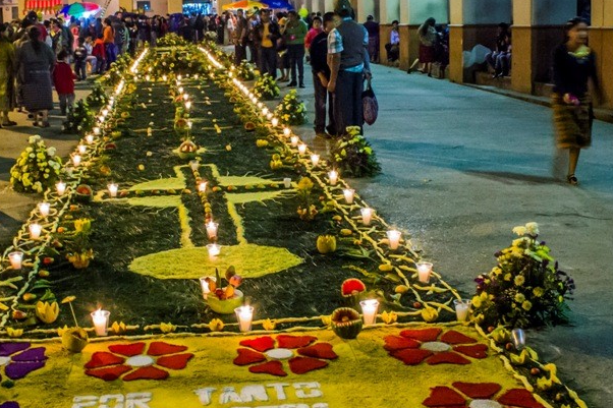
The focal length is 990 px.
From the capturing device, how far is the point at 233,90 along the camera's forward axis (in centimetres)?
2131

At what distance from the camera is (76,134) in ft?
49.9

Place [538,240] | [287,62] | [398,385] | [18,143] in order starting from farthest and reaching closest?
[287,62]
[18,143]
[538,240]
[398,385]

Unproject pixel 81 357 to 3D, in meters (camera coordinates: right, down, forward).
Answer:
(-1.21, 0.83, 5.30)

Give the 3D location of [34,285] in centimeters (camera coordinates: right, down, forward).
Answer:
(-186, 56, 665)

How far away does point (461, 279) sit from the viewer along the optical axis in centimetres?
670

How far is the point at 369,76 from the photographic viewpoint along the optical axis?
39.1 ft

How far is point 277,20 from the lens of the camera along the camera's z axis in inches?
1086

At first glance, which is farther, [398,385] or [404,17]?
[404,17]

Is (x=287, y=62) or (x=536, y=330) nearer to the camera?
(x=536, y=330)

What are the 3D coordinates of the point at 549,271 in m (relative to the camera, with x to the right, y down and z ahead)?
(1.38, 0.38, 5.78)

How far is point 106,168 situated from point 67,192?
1219 millimetres

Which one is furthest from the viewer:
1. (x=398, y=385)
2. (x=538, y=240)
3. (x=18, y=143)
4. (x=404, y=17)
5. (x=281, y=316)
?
(x=404, y=17)

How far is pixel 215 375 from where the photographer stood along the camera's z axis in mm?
5008

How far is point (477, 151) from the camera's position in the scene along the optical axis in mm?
12320

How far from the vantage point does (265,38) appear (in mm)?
23109

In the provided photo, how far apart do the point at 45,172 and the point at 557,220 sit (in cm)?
511

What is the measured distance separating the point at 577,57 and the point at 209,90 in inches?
549

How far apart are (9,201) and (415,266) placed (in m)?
4.65

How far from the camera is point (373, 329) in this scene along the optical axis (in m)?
5.72

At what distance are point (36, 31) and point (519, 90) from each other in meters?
9.12

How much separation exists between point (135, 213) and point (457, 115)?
27.4ft

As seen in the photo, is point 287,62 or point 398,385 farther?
point 287,62
